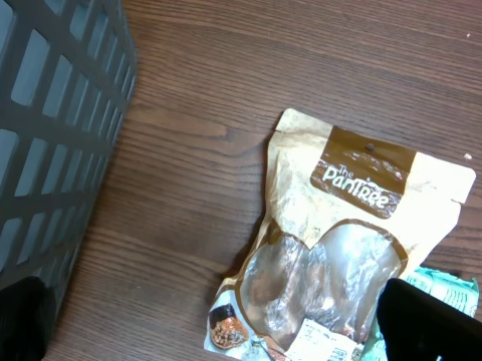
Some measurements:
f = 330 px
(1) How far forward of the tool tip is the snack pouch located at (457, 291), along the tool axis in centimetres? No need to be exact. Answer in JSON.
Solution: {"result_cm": 13}
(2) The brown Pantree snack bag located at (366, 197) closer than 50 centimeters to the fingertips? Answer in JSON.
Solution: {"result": true}
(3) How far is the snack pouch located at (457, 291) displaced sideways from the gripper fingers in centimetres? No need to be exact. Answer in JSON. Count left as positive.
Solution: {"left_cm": -21}
